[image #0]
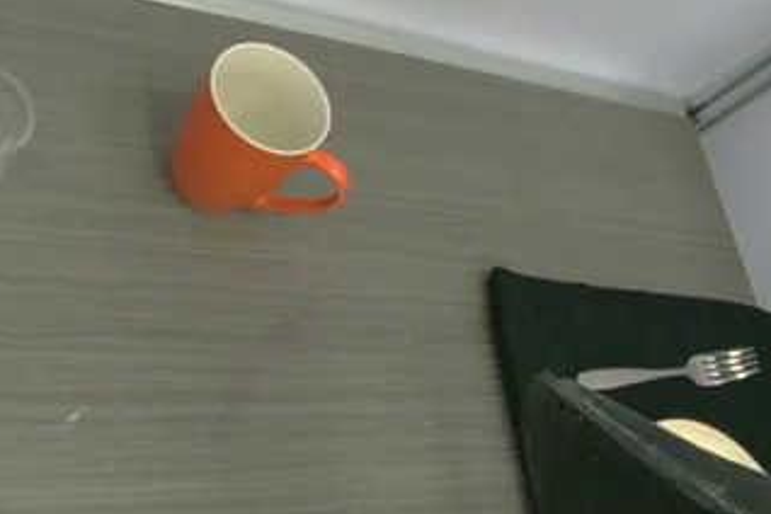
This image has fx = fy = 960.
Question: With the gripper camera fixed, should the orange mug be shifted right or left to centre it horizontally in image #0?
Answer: right

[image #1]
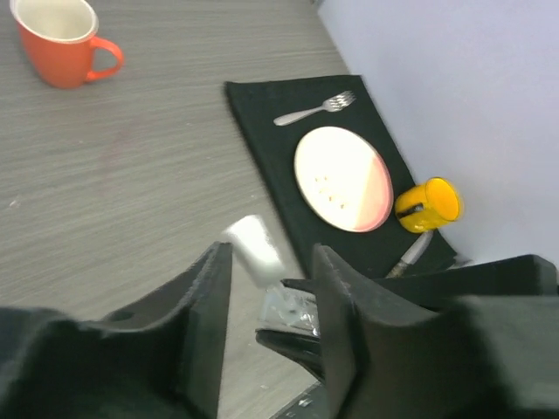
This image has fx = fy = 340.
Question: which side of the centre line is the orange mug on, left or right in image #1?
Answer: left

